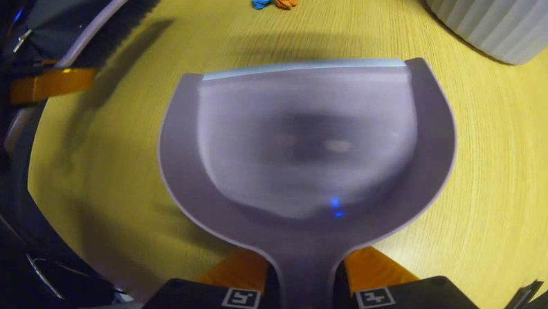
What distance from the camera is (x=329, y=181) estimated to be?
0.494ft

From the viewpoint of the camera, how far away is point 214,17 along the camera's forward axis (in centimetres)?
22.2

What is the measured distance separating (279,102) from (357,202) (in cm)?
10.1

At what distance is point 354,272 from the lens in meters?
0.09

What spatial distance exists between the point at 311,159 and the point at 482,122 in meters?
0.18

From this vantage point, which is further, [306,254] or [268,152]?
[268,152]

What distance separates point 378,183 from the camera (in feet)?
0.47

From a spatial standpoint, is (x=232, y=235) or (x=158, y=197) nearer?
(x=232, y=235)

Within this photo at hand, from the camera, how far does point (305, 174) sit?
0.509 ft

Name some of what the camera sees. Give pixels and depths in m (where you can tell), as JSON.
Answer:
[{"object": "desktop", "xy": [519, 160]}, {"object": "dustpan", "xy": [307, 142], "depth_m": 0.158}]

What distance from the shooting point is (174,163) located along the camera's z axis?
145mm

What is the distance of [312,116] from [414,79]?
0.09 meters

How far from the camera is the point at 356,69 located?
0.15m

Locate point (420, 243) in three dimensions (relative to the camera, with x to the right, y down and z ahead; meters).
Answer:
(0.113, 0.085, 0.135)

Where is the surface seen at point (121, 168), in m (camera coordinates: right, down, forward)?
(-0.168, 0.021, 0.199)

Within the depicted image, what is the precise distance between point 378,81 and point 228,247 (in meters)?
0.19

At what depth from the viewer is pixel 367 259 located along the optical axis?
10.0cm

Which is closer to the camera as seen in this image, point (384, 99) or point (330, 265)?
point (330, 265)
